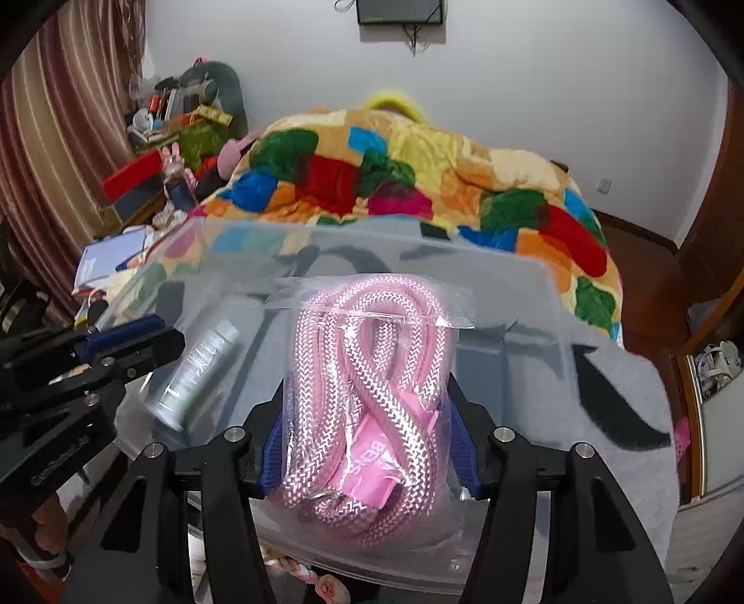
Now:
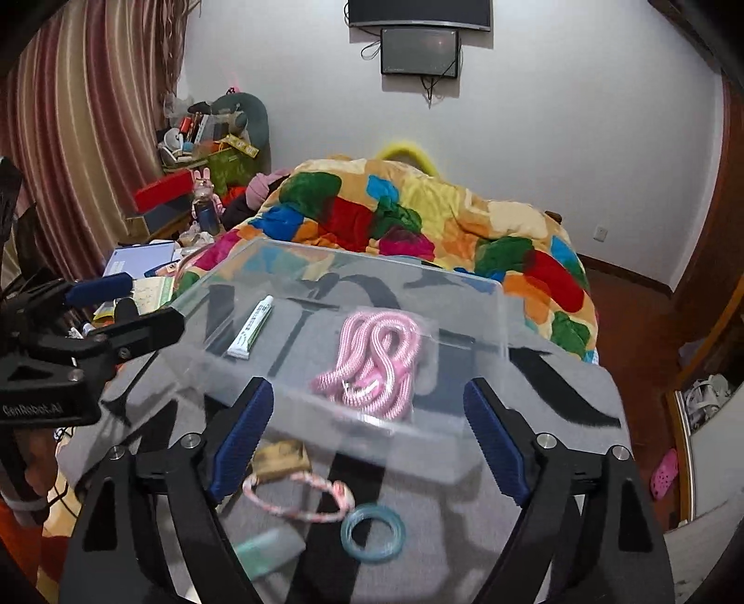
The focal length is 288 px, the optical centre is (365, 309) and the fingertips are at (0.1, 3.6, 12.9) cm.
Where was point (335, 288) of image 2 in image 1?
[315, 264]
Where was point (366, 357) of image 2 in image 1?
[348, 393]
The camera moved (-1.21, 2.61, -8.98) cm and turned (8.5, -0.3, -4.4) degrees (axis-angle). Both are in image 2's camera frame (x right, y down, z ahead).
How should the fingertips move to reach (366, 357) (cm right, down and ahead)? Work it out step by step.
Match in image 1: (348, 393)
Lens distortion: small
With the camera's turn undone = (348, 393) rotated by (-8.5, 0.3, 4.4) degrees = (340, 440)
Shift in y = 440 - 357 = 83 px
Pixels from centre = 440 - 309 = 131 px
Depth = (focal length × move down - pixels from centre × move ahead) / shift = (288 × 2.61 - 131 × (-8.98)) / 83 = (751.68 - (-1176.38)) / 83 = 1928.06 / 83 = 23.2 cm
Right of the camera = (x - centre x) × depth / focal length = (366 - 365) × 23.2 / 288 = 0.1 cm
Down from the camera = (y - centre y) × depth / focal length = (357 - 309) × 23.2 / 288 = 3.9 cm
Offset = (right, down, depth) - fingertips = (0.1, 3.9, 23.2) - (0.1, 3.6, 12.9) = (0.0, 0.3, 10.3) cm
Between the fingers? no
